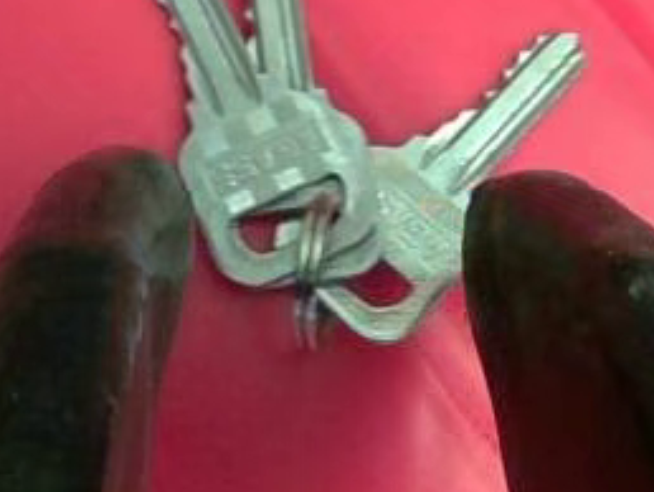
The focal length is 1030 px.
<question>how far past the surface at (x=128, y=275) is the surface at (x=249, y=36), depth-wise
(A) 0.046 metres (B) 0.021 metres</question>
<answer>A</answer>
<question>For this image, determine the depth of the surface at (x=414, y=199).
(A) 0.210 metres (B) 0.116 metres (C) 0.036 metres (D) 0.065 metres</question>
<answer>B</answer>
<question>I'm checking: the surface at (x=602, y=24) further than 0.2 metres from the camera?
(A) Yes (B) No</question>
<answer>B</answer>
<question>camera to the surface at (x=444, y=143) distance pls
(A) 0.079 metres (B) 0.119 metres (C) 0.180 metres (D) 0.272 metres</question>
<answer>B</answer>
